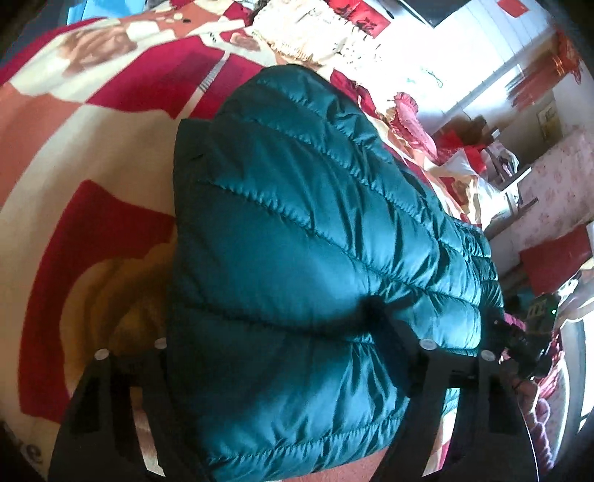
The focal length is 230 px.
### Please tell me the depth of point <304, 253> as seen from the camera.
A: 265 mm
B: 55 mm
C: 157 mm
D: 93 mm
D

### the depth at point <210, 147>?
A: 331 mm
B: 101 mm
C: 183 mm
B

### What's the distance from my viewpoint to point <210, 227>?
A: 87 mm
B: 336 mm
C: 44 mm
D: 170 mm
A

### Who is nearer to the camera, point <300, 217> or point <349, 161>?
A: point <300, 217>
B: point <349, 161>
A

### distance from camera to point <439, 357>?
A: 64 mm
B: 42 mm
A

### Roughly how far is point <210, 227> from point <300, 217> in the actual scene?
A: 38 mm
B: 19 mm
A

